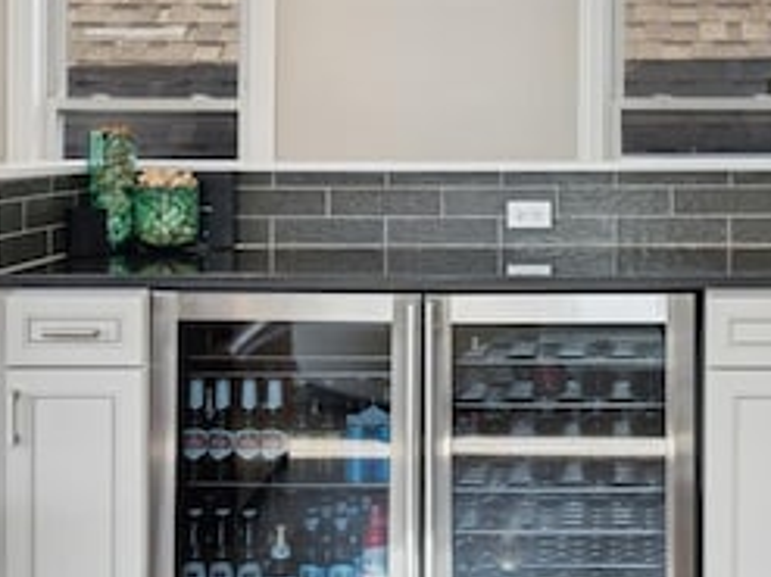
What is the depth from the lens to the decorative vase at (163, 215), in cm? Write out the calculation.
Edges: (132, 214), (202, 214)
Physical span parallel to the image plane ~ 18.8 cm
Apparent span = 202 - 132 = 70 px
Focal length ~ 1340 px
Depth = focal length * physical span / apparent span = 1340 * 18.8 / 70 = 359.9 cm
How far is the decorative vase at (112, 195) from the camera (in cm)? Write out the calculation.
Edges: (110, 126), (117, 250)
Physical span parallel to the image plane ~ 33.7 cm
Apparent span = sqrt((117 - 110)**2 + (250 - 126)**2) = 124 px
Depth = focal length * physical span / apparent span = 1340 * 33.7 / 124 = 364.2 cm
